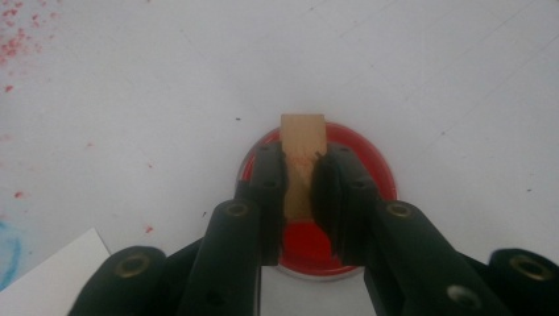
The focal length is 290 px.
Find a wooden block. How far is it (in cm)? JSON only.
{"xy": [303, 128], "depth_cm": 10.2}
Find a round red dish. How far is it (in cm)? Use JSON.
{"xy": [307, 260], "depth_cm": 12.7}
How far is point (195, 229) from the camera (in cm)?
14.4
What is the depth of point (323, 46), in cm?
18.6
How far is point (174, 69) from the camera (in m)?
0.177
